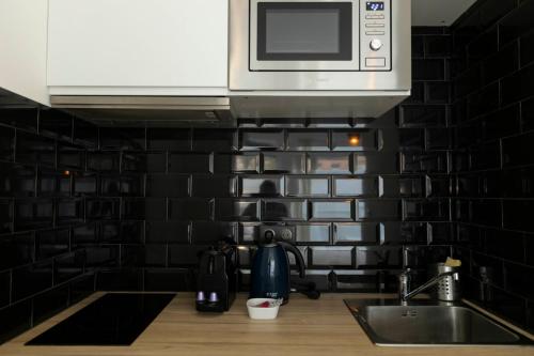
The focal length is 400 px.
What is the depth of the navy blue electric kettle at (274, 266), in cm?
153.1
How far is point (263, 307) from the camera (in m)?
1.38
